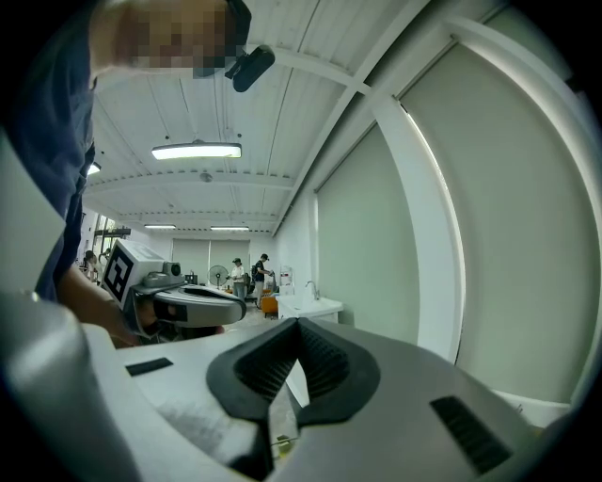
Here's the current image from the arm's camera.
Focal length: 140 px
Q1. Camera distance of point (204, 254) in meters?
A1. 3.97

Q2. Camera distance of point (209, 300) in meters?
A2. 0.14

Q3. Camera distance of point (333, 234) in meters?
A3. 1.82

